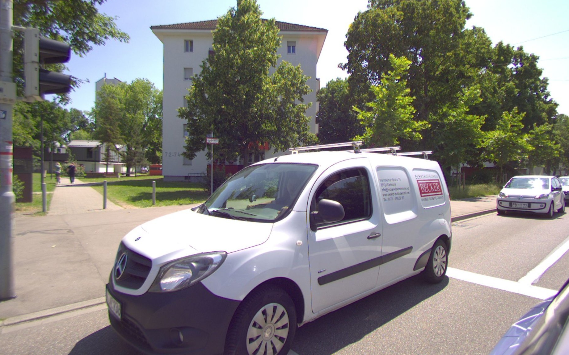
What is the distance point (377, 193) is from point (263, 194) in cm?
127

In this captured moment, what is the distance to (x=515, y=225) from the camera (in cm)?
913

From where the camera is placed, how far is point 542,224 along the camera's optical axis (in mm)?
9399

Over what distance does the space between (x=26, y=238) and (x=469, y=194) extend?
64.5ft

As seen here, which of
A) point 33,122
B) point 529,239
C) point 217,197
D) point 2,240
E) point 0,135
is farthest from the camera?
point 33,122

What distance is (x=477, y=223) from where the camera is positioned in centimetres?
965

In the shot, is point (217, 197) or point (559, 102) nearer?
point (217, 197)

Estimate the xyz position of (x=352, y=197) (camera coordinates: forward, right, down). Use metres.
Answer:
(3.61, 0.80, 0.23)

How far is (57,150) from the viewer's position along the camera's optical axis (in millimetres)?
71014

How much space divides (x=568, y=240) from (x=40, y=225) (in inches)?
479

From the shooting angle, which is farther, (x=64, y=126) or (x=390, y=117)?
(x=64, y=126)

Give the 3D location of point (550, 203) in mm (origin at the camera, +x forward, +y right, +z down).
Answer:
(10822, 9156, 857)

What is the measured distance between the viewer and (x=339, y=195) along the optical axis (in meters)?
3.62

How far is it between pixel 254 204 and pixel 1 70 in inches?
129

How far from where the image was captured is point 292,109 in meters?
16.7

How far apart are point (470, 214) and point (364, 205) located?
923 cm

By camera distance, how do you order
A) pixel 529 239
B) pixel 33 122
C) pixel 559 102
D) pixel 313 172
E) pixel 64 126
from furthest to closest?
pixel 64 126
pixel 33 122
pixel 559 102
pixel 529 239
pixel 313 172

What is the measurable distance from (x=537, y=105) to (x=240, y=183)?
4763 cm

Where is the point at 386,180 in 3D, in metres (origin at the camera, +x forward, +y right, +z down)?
(3.63, 1.20, 0.04)

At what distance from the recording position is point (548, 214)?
11235mm

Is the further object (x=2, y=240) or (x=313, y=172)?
(x=2, y=240)

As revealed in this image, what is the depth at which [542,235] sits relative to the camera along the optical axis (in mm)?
7763

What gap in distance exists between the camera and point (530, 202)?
36.6 ft
